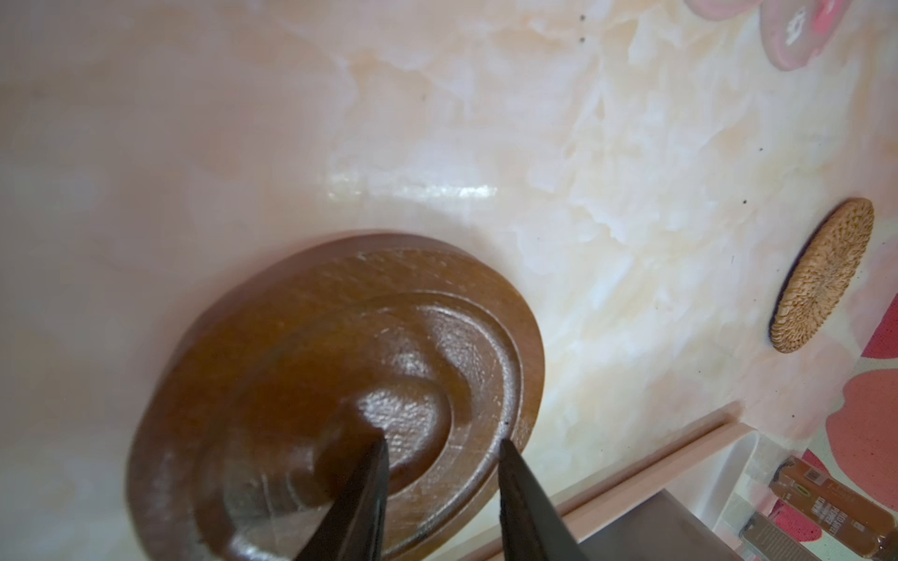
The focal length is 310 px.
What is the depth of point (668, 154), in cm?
11.5
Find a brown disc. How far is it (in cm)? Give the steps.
Position in the image: (379, 334)
Edge pixels: (152, 399), (540, 395)
Apparent size = sqrt((540 - 152)**2 + (399 - 395)**2) = 388 px
Physical size ~ 10.4 cm
Depth = focal length * physical size / apparent size = 310 * 10.4 / 388 = 8.3 cm
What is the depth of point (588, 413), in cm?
15.0
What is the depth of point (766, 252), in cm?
17.7
